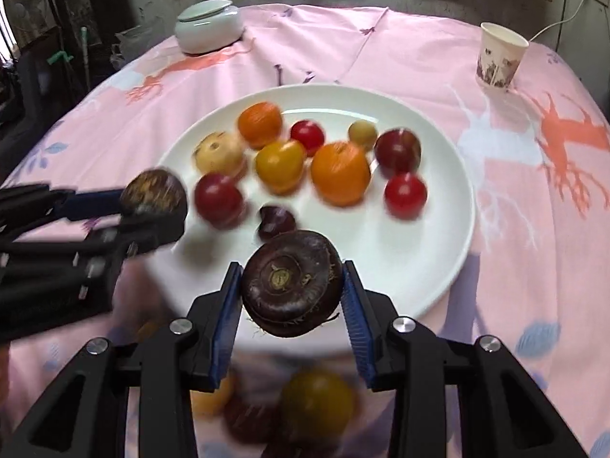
Input: the orange-coloured fruit at pixel (341, 174) how wide
A rough figure will do.
Output: About 4 centimeters, judging by the image.
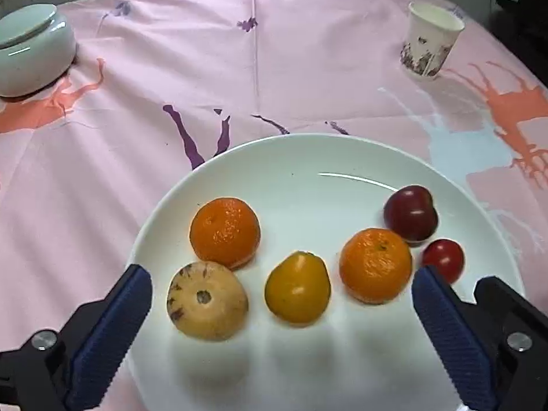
Input: the yellow-green fruit at pixel (298, 288) how wide
A rough figure will do.
Output: About 4 centimeters, judging by the image.
